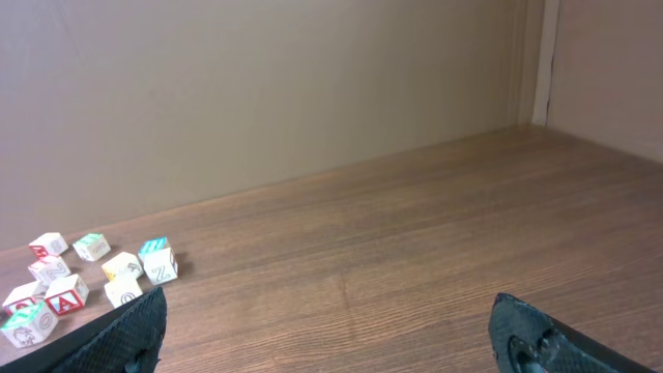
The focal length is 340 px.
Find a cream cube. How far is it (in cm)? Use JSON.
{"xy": [90, 247], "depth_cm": 49.0}
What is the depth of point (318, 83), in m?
0.587
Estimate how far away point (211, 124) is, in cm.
57.3
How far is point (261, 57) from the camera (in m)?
0.550
